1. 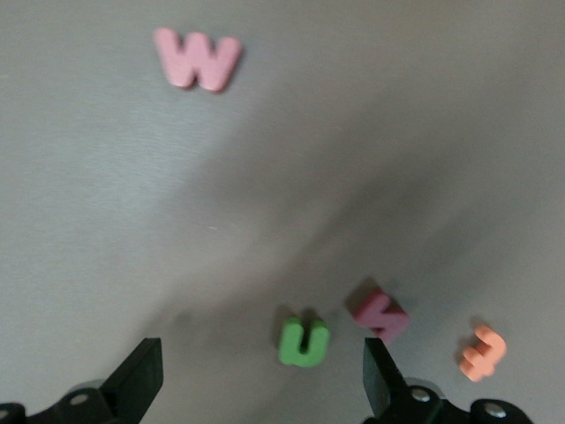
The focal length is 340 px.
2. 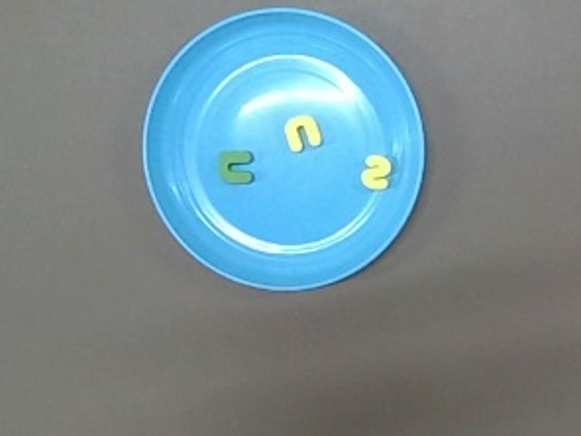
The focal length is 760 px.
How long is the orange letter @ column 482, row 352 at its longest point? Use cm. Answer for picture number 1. ~3.1 cm.
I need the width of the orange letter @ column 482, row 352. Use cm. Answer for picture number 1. ~1.8 cm.
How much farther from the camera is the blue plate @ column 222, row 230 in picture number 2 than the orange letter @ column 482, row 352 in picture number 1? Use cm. 35.7 cm.
